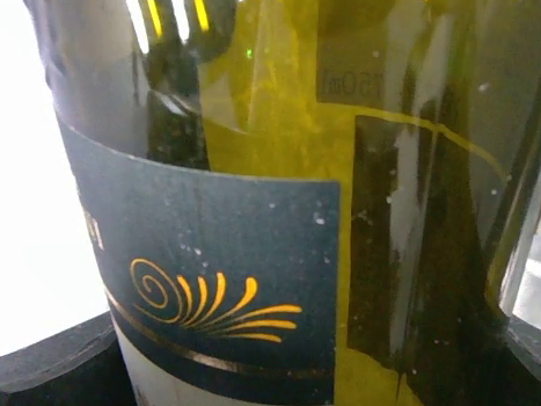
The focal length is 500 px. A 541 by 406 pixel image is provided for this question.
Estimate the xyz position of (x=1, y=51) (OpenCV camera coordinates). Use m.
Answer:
(-0.297, -0.168, 0.616)

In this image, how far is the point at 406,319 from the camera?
61 millimetres

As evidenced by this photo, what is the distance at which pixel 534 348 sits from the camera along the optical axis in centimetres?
9.1

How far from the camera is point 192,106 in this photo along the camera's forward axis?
5.2 cm

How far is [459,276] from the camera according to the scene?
0.063 m

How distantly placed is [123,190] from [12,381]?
0.113 feet

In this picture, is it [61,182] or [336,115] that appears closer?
[336,115]

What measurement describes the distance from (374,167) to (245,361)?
0.028 m

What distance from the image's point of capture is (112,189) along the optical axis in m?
0.061

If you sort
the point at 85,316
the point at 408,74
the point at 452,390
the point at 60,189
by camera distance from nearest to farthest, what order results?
the point at 408,74 → the point at 452,390 → the point at 85,316 → the point at 60,189

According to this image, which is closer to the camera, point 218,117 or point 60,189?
point 218,117

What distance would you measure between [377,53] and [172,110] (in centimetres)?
2.1

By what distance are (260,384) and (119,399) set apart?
40 mm

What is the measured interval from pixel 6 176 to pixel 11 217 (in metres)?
0.049

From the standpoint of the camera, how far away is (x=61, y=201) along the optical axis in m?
0.687

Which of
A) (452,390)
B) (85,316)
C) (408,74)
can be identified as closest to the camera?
(408,74)

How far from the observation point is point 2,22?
613 mm

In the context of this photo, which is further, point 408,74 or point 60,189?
point 60,189

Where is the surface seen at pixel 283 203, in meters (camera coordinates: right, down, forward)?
(0.002, 0.000, 0.052)

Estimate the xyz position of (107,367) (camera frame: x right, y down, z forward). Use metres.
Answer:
(-0.027, 0.028, 0.088)

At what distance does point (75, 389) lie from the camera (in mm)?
78

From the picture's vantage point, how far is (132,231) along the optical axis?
0.061m
